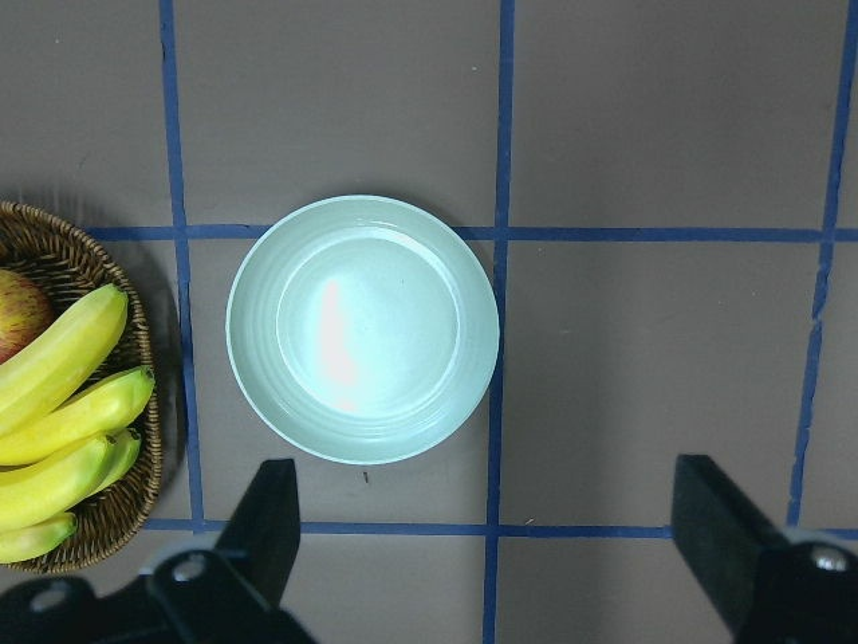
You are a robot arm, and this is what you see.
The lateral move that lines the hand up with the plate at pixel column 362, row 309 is 0.076 metres to the left.
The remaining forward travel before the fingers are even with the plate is 0.309 metres.
